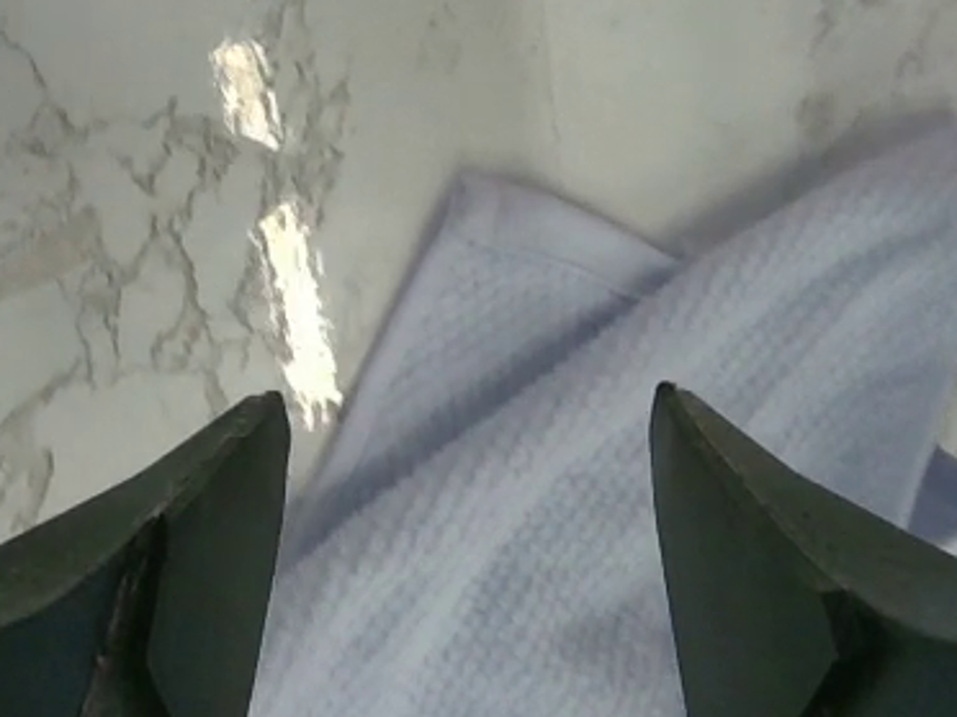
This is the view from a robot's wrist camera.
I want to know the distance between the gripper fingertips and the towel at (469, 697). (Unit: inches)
About 5.0 in straight-line.
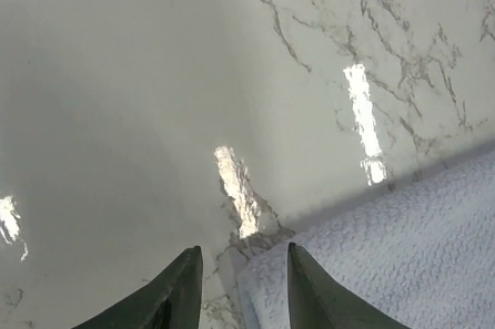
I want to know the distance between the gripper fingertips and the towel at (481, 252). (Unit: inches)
About 5.8 in straight-line.
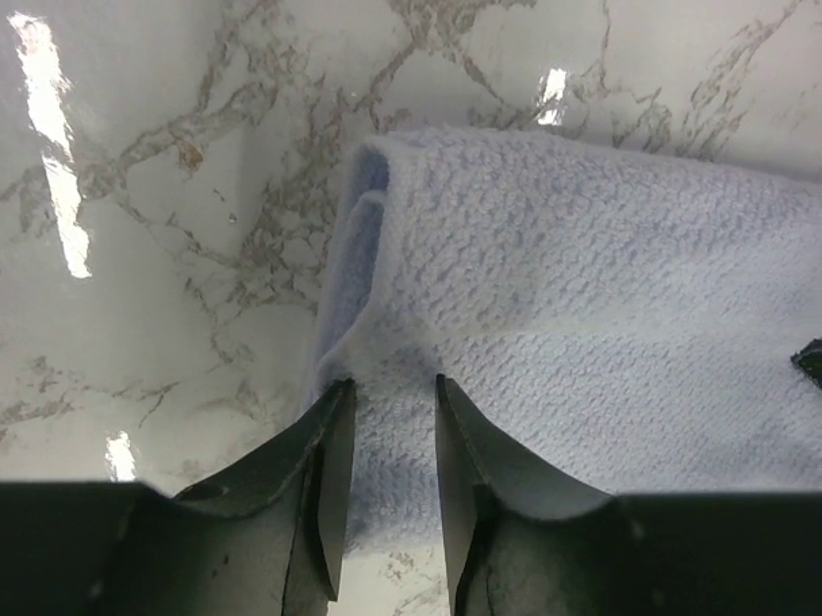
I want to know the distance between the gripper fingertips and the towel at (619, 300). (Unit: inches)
About 2.7 in straight-line.
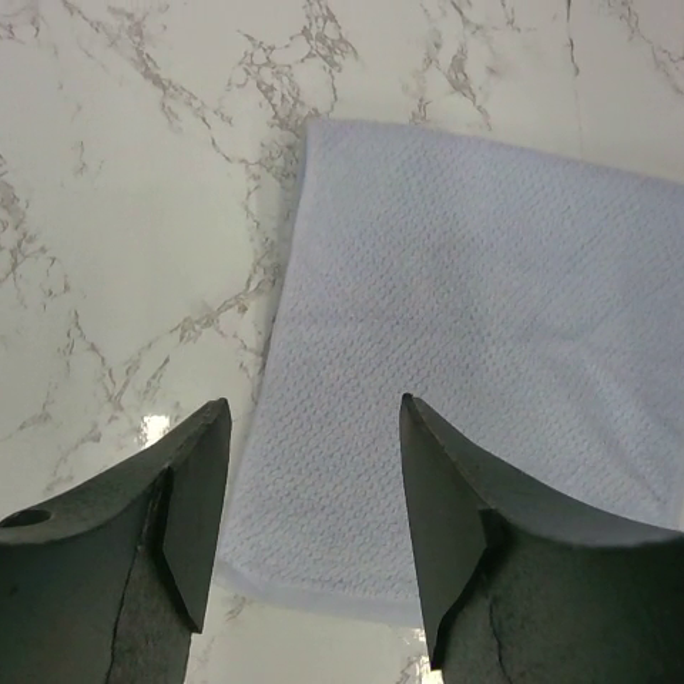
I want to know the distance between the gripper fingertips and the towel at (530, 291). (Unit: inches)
About 8.2 in straight-line.
